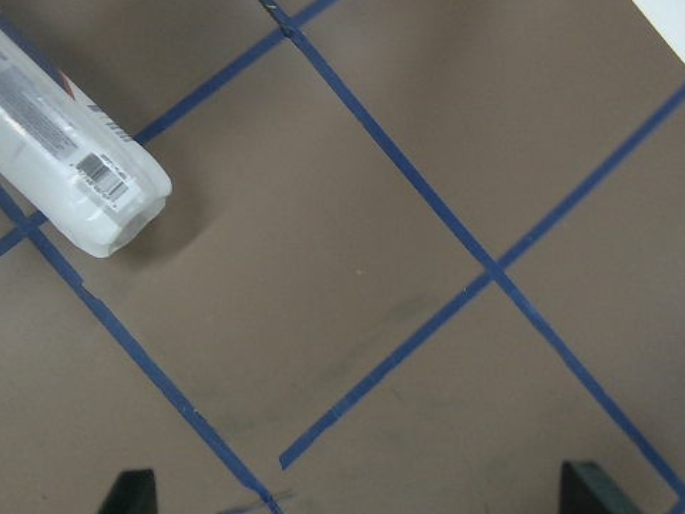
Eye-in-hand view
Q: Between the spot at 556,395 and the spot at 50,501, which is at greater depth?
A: The spot at 556,395
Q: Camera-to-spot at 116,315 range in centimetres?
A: 45.4 cm
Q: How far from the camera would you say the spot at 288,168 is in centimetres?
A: 48.2 cm
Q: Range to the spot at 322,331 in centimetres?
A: 48.0 cm
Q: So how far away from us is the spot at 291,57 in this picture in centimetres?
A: 48.7 cm
